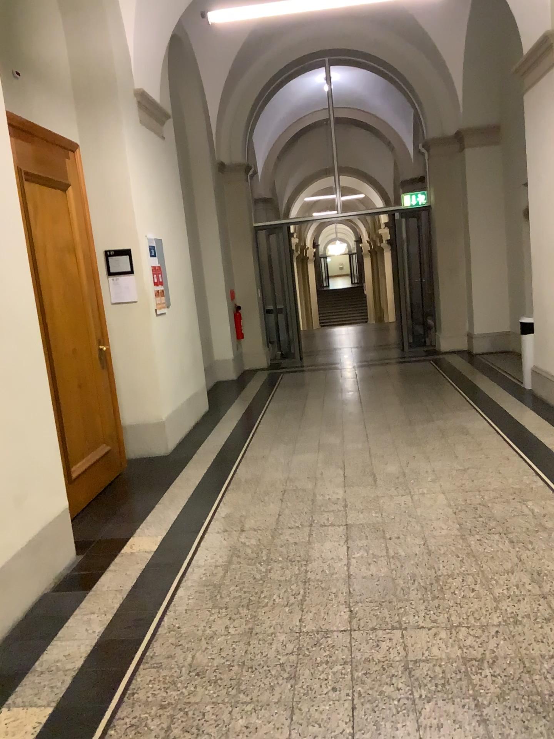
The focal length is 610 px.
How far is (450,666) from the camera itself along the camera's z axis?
7.06 feet

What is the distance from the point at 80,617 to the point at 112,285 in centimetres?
281

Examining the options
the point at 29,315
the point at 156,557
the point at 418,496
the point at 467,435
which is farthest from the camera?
the point at 467,435

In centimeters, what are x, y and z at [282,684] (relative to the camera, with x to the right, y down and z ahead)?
(2, 113, 216)

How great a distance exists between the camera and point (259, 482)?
13.9 feet

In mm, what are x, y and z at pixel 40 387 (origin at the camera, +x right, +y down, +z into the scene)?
(-1155, 125, 3014)

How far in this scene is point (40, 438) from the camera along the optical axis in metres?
3.03

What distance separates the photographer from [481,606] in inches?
97.9

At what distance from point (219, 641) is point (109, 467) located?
2.30 meters

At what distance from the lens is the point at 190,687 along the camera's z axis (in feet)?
7.17

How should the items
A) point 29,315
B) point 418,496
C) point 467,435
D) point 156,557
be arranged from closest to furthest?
point 29,315
point 156,557
point 418,496
point 467,435

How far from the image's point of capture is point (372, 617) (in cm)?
249

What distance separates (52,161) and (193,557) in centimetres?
264

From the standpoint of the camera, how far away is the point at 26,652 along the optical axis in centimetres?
246

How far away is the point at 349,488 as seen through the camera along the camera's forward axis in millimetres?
3967

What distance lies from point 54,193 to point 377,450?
2.92 metres

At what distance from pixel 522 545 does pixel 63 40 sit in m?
4.62

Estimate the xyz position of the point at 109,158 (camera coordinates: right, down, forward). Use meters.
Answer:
(-1.35, -1.65, 5.00)

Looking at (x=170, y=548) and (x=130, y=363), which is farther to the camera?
(x=130, y=363)

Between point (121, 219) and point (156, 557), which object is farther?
point (121, 219)

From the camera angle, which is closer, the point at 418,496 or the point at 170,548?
the point at 170,548

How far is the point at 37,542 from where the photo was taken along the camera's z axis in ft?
9.68

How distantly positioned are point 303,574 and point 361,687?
0.83 m
